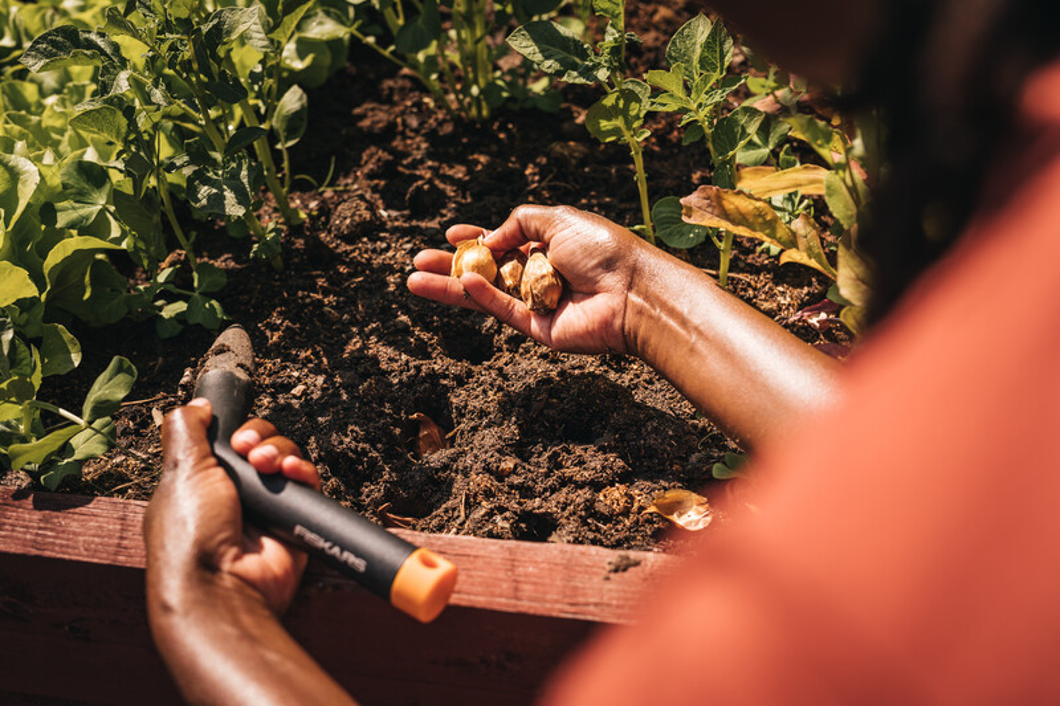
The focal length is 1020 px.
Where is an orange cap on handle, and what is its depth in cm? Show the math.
Pixel: (423, 584)
Endpoints: (408, 613), (437, 555)
Size in pixels = √((437 - 408)² + (613 - 555)²) = 65 px
Actual size ≈ 3.8 cm
Distance = focal length · actual size / size in pixels = 1020 · 3.8 / 65 = 59.6 cm
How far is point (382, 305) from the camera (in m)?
0.877
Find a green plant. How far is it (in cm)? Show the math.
Pixel: (704, 121)
Endpoints: (701, 15), (722, 285)
Size in pixels = √((722 - 701)² + (285 - 15)²) = 271 px
Actual size ≈ 20.1 cm
Distance = focal length · actual size / size in pixels = 1020 · 20.1 / 271 = 75.7 cm
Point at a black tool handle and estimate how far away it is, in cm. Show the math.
Pixel: (298, 500)
Endpoints: (195, 394), (388, 590)
Size in pixels = √((388 - 195)² + (590 - 394)²) = 275 px
Actual size ≈ 16.7 cm
Distance = focal length · actual size / size in pixels = 1020 · 16.7 / 275 = 61.9 cm
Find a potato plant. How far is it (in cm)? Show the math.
Pixel: (795, 187)
Endpoints: (755, 78), (856, 330)
Size in pixels = √((856 - 755)² + (330 - 78)²) = 271 px
Actual size ≈ 19.4 cm
Distance = focal length · actual size / size in pixels = 1020 · 19.4 / 271 = 73.0 cm
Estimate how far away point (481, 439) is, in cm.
79.0
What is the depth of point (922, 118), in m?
0.434
